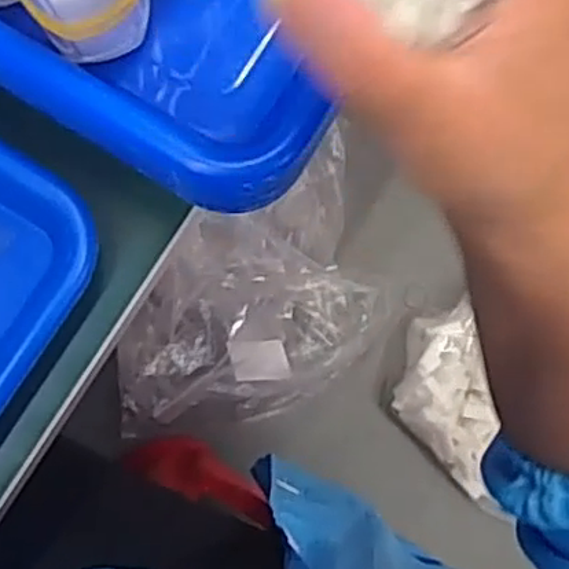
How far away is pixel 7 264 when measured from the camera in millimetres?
332

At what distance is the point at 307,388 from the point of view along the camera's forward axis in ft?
3.362

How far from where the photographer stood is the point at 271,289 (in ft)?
3.216

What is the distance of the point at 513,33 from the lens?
0.676 feet

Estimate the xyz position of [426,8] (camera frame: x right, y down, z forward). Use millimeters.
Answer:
(32, -63, 195)

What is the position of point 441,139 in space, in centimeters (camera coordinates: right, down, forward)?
(3.9, -3.6, 21.1)

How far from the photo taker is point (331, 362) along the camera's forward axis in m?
1.020

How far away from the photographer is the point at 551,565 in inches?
14.00

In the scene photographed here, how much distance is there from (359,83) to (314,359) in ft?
2.721

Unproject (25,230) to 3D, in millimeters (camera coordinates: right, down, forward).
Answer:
(-103, -21, 331)

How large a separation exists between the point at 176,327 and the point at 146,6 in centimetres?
57.7

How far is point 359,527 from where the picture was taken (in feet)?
1.786

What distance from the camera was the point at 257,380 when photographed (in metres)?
0.903

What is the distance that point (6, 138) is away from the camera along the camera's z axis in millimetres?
326

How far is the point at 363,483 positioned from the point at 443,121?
87.4cm

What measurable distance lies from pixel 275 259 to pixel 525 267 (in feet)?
2.384
